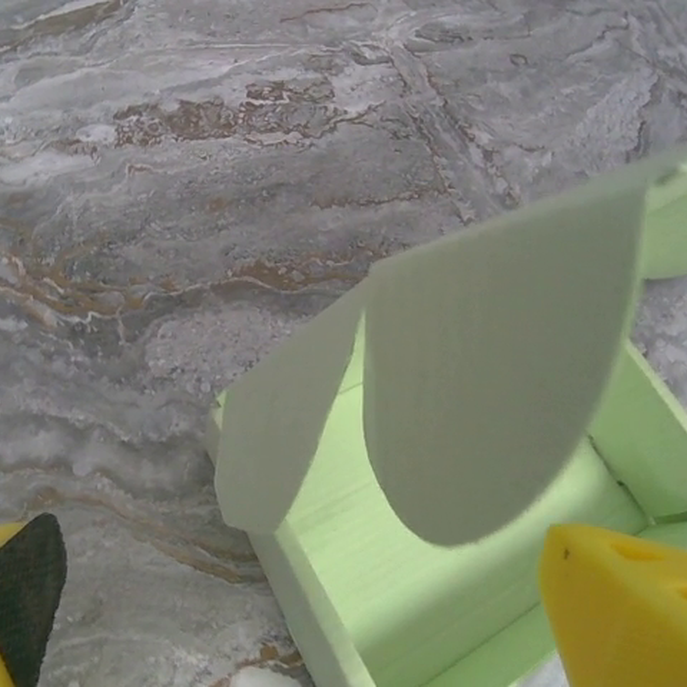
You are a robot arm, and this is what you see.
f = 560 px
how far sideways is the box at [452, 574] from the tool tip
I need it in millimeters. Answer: 56 millimeters to the right.
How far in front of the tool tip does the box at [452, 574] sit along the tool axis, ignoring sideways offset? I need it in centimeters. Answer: 7.4 centimeters.
